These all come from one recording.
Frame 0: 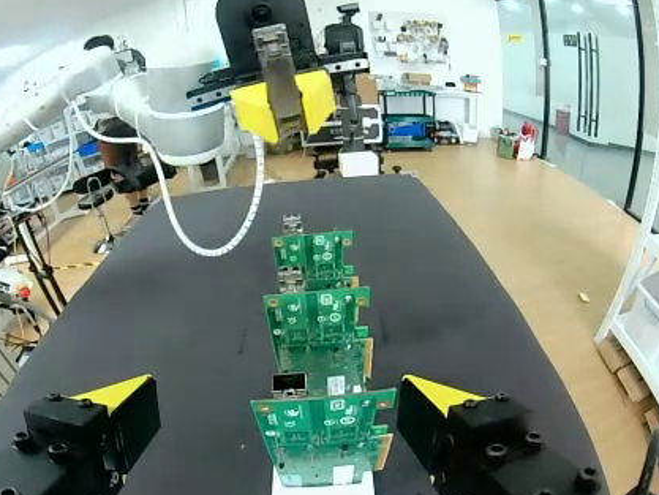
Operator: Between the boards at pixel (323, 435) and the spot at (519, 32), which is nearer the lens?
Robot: Looking at the spot at (519, 32) and the boards at pixel (323, 435), what sits nearer the lens is the boards at pixel (323, 435).
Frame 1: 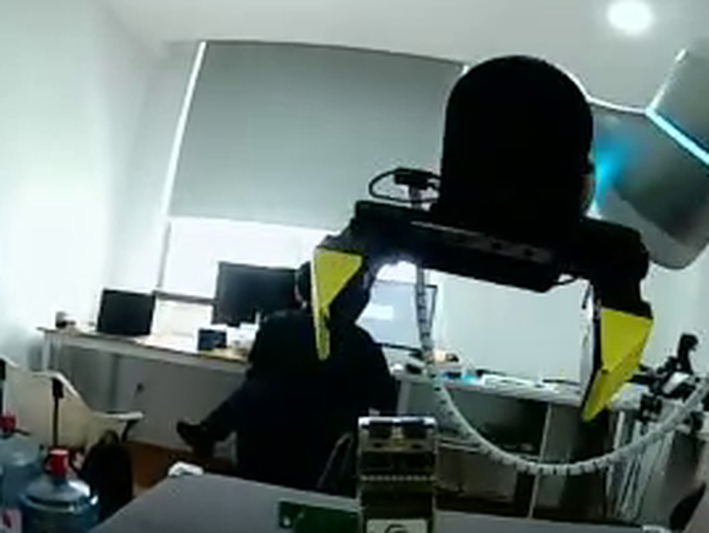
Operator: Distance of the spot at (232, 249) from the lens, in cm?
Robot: The spot at (232, 249) lies at roughly 319.5 centimeters from the camera.
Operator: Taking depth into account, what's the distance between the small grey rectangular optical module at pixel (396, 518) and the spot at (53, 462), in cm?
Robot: The small grey rectangular optical module at pixel (396, 518) and the spot at (53, 462) sit about 166.5 centimeters from each other.
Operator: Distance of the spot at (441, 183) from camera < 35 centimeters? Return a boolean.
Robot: true
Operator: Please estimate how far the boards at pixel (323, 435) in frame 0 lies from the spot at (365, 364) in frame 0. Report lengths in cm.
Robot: Taking depth into account, the boards at pixel (323, 435) in frame 0 and the spot at (365, 364) in frame 0 are 9.0 centimeters apart.
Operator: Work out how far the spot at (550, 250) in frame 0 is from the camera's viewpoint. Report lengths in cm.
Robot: The z-distance from the camera to the spot at (550, 250) in frame 0 is 178.5 centimeters.
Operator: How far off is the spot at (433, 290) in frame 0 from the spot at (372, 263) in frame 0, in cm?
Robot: The distance separating the spot at (372, 263) in frame 0 and the spot at (433, 290) in frame 0 is roughly 10.5 centimeters.
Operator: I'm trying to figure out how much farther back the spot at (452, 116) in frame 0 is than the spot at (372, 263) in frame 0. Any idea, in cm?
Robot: The depth of the spot at (452, 116) in frame 0 exceeds that of the spot at (372, 263) in frame 0 by 350.5 centimeters.
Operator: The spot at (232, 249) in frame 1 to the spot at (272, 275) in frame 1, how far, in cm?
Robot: Taking depth into account, the spot at (232, 249) in frame 1 and the spot at (272, 275) in frame 1 are 45.7 centimeters apart.
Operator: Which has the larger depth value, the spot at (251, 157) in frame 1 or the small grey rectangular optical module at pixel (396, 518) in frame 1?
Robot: Between the spot at (251, 157) in frame 1 and the small grey rectangular optical module at pixel (396, 518) in frame 1, the one lying at greater depth is the spot at (251, 157) in frame 1.
